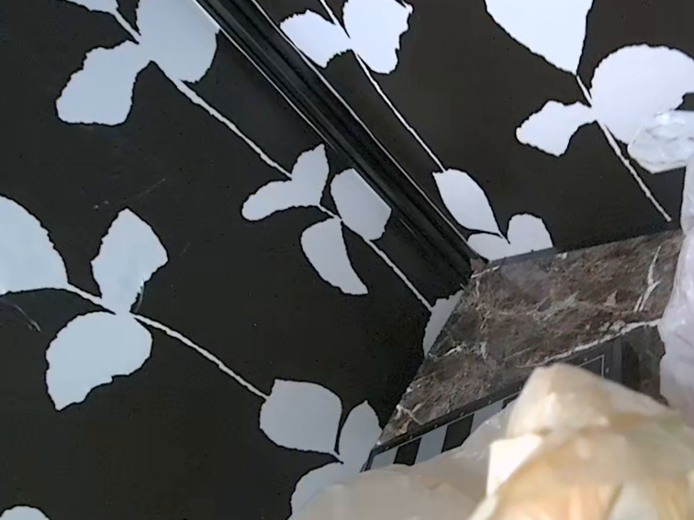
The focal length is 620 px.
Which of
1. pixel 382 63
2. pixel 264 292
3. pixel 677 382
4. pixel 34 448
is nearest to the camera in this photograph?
pixel 677 382

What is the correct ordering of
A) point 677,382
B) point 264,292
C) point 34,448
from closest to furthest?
point 677,382 < point 34,448 < point 264,292

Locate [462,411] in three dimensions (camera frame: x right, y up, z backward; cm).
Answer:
(9.7, -12.0, -51.5)

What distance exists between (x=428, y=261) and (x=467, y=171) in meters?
0.143

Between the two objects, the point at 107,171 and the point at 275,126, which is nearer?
the point at 107,171

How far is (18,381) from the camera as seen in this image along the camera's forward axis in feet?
1.980

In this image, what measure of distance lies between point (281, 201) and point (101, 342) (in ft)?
0.702

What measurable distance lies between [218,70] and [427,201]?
24.4 cm

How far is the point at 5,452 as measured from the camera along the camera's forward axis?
59.1 centimetres

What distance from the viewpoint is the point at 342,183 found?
29.74 inches

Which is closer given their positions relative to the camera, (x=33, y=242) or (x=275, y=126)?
(x=33, y=242)

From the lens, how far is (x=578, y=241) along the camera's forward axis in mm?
638

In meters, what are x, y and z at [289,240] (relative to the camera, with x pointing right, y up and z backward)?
(-0.053, 0.015, -0.718)

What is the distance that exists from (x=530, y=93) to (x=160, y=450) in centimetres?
46.0

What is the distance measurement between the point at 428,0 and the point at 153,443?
447 millimetres

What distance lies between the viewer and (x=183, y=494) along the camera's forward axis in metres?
0.636

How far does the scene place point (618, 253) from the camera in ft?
1.751

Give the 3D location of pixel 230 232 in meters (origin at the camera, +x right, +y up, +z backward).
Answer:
(-0.106, 0.020, -0.695)

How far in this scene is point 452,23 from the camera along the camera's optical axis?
1.831ft

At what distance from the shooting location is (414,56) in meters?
0.615

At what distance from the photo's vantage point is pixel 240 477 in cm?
65.8

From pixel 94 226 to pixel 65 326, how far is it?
0.085 meters
